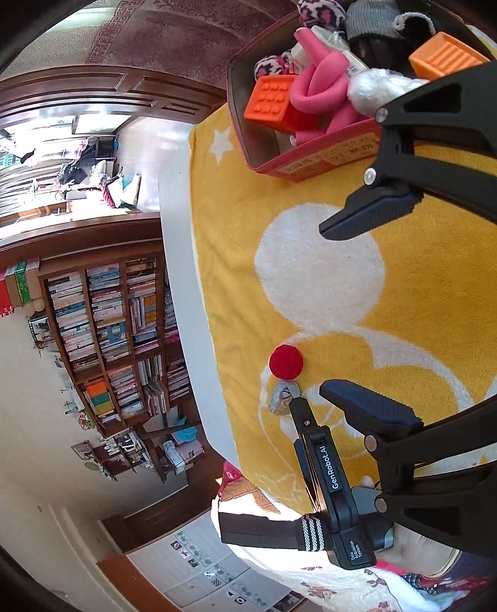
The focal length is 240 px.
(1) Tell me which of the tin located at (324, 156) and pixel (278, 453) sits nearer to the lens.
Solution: The tin located at (324, 156)
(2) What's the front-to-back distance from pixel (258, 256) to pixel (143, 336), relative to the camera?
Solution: Around 128.5 cm
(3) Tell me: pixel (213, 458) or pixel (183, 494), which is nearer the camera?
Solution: Pixel (213, 458)
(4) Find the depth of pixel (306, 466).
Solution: Around 22.2 cm
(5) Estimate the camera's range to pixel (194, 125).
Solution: Around 136.5 cm
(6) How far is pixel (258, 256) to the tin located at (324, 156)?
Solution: Around 15.2 cm
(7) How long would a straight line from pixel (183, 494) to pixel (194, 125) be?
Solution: Around 591.9 cm
